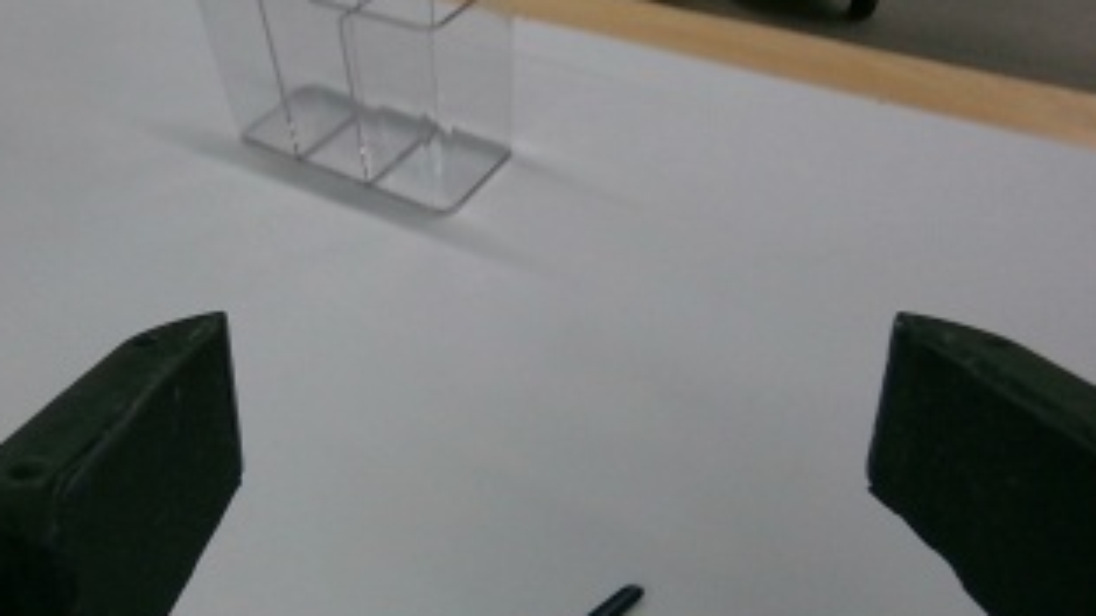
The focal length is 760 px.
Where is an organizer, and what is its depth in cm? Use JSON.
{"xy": [355, 8], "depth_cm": 27.6}
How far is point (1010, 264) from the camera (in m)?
0.29
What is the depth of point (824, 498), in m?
0.23
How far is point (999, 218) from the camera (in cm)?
31.2
